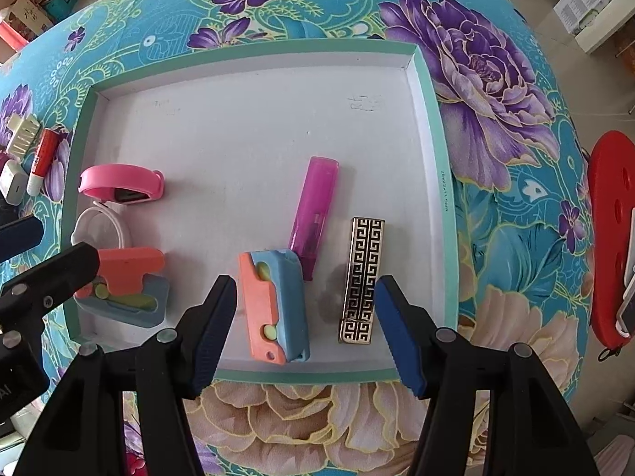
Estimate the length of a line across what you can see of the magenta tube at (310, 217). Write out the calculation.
Real span ≈ 1.9 cm
Opposite edges: (295, 214), (324, 221)
Span in the image = √((324 − 295)² + (221 − 214)²) = 30 px
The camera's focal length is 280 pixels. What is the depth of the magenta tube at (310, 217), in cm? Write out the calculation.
Depth = focal length × real span ÷ span in the image = 280 × 1.9 ÷ 30 = 17.7 cm
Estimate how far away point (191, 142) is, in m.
0.200
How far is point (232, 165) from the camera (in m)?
0.195
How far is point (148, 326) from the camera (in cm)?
16.1
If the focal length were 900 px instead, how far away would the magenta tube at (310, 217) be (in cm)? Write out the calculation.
Depth = focal length × real span ÷ span in the image = 900 × 1.9 ÷ 30 = 57.0 cm
